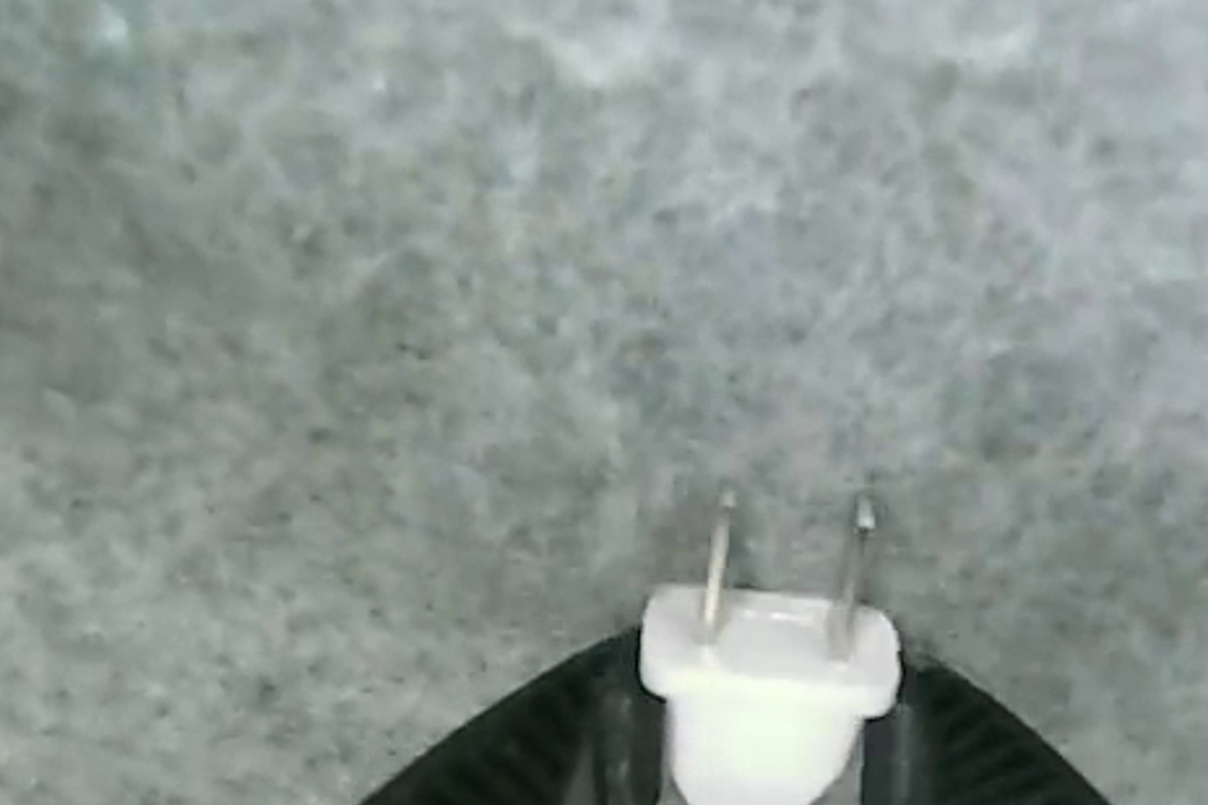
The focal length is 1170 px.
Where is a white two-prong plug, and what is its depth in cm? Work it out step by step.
Location: (769, 678)
Opposite edges: (666, 727), (897, 686)
Apparent size = √((897 - 666)² + (727 - 686)²) = 235 px
True size ≈ 2.2 cm
Distance from the camera = focal length · true size / apparent size = 1170 · 2.2 / 235 = 11.0 cm
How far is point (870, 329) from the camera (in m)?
0.110
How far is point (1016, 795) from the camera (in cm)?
10.0
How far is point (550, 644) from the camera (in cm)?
12.7
